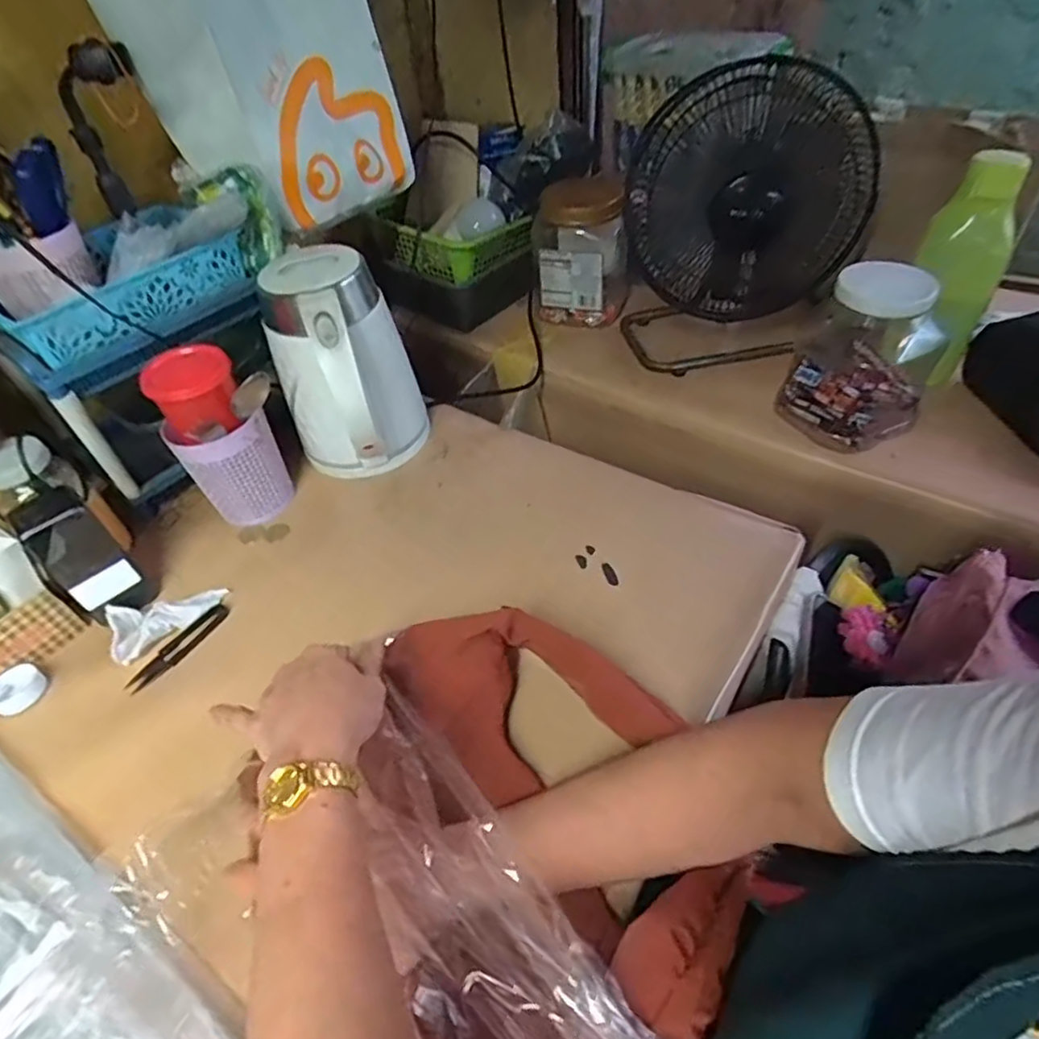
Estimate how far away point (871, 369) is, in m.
0.61
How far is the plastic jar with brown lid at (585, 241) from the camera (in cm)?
88.9
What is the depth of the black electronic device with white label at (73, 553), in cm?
55.8
